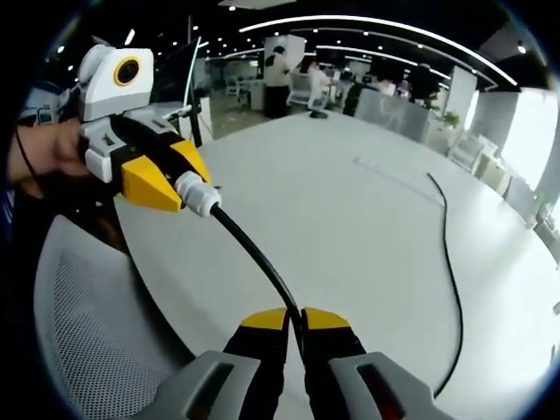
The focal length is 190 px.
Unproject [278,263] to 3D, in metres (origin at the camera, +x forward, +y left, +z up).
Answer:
(0.264, 0.002, -0.077)

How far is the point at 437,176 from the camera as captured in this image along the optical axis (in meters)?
0.514

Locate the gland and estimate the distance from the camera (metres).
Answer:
(198, 193), 0.101 metres

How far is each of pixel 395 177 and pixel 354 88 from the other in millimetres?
2383

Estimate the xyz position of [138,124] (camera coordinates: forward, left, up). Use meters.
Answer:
(0.121, 0.128, 0.078)

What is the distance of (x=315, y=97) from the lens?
252.5 cm

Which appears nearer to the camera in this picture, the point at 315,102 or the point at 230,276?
the point at 230,276

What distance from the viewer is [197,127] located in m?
0.673

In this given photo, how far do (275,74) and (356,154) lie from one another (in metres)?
3.232

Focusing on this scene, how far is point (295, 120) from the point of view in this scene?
0.823 metres

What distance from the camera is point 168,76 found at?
49.7 cm

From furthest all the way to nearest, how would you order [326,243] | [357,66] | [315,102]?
[357,66]
[315,102]
[326,243]

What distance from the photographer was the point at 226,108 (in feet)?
13.076

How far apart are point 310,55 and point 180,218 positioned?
12.392ft

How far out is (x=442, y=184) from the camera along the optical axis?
47.5 cm

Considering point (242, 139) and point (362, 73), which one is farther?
point (362, 73)

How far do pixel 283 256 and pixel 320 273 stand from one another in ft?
0.199

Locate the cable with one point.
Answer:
(253, 254)

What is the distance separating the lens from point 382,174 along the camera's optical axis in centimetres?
47.4
